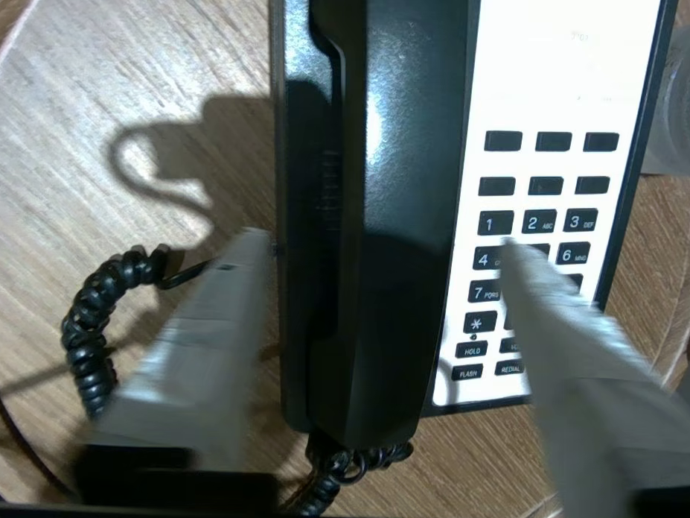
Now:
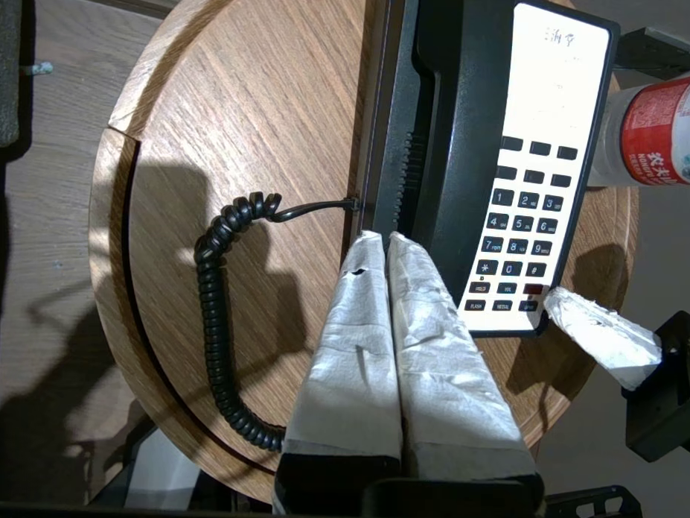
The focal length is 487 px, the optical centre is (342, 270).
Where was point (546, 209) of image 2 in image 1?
[570, 230]
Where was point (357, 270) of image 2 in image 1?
moved
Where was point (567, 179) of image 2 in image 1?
[603, 181]
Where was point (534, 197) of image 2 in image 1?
[549, 215]
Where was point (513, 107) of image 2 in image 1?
[495, 87]
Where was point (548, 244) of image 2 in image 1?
[576, 279]
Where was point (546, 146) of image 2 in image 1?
[564, 136]
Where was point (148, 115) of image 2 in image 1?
out of view
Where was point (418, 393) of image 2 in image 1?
moved
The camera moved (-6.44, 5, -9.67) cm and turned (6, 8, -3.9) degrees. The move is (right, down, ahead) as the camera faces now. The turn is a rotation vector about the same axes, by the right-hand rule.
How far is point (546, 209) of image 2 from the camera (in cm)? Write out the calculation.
Same point in image 1: (570, 230)
Lens distortion: small
Corrected for the turn = (570, 230) rotated by (-6, -8, 3.9) degrees = (492, 294)
Disparity in y = 294 − 209 = 85 px
Pixels from centre = 294 − 270 = 24 px
Depth = (focal length × move down − pixels from centre × move ahead) / disparity = (487 × 5 − 24 × (-9.67)) / 85 = (2435 − (-232.08)) / 85 = 2667.08 / 85 = 31.4 cm
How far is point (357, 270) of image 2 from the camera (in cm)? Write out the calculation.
Same point in image 1: it moved, so can't triangulate
Estimated depth ≈ 11.7 cm
